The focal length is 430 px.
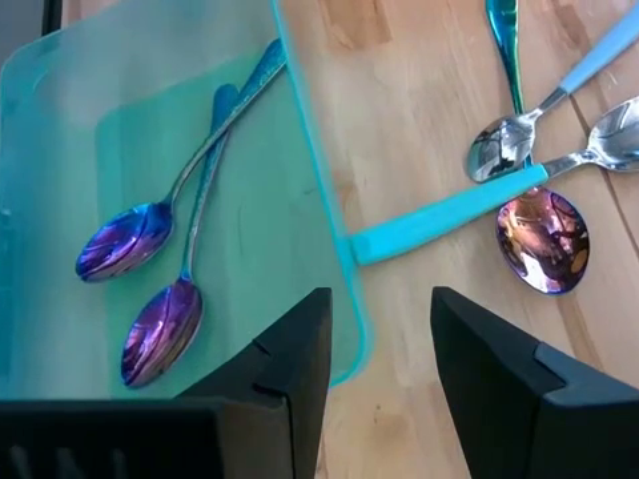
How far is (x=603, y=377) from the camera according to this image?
62 mm

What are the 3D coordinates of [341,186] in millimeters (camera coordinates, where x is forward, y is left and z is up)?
(265, -14, 32)

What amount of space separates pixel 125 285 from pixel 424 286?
0.19m

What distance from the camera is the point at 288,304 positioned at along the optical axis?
0.25 m

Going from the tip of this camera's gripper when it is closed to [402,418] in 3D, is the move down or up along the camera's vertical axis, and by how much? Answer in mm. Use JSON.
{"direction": "down", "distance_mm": 72}

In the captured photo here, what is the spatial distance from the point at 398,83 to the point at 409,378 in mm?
179

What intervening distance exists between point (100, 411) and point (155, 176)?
0.30 metres

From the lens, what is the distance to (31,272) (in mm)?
308

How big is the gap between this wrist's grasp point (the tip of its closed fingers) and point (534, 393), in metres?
0.05

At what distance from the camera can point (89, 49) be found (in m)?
0.32

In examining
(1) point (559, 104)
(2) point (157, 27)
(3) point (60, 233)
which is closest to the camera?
(1) point (559, 104)

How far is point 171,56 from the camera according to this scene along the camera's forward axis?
34.0 cm

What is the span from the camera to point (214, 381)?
0.208 feet

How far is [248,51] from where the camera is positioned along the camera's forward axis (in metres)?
0.32

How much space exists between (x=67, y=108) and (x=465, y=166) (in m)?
0.29

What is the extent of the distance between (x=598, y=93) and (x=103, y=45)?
0.34 meters

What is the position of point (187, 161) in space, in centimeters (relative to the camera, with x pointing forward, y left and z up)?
(30.6, 9.0, 5.4)

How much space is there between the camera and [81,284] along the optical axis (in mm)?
304

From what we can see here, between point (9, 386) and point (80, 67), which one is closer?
point (9, 386)

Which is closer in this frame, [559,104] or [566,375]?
[566,375]

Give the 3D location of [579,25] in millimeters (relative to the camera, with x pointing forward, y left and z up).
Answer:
(246, -155, 128)

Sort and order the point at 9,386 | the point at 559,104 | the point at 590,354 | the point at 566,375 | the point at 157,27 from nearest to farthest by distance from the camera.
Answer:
the point at 566,375
the point at 590,354
the point at 559,104
the point at 9,386
the point at 157,27

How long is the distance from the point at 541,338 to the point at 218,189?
0.21 metres

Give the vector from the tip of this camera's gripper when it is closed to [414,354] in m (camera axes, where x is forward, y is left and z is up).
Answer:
(0.115, -0.031, -0.042)

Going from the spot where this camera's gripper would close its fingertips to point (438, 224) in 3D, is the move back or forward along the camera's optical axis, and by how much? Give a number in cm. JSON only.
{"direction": "forward", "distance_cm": 12.1}

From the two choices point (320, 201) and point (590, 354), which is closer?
point (590, 354)

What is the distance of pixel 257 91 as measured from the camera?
30.2cm
